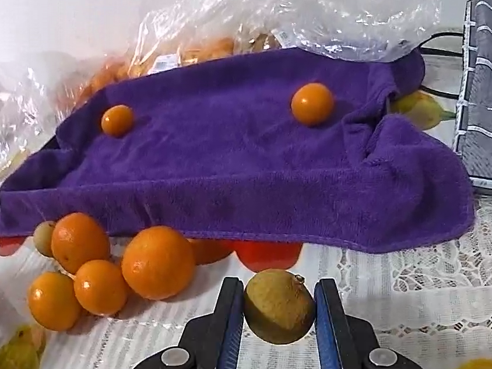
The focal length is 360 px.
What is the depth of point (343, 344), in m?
0.080
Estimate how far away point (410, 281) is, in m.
0.158
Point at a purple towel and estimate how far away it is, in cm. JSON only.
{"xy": [214, 157], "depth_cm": 26.8}
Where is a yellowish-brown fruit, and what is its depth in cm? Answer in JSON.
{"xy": [279, 304], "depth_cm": 10.4}
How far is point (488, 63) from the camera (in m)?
0.228
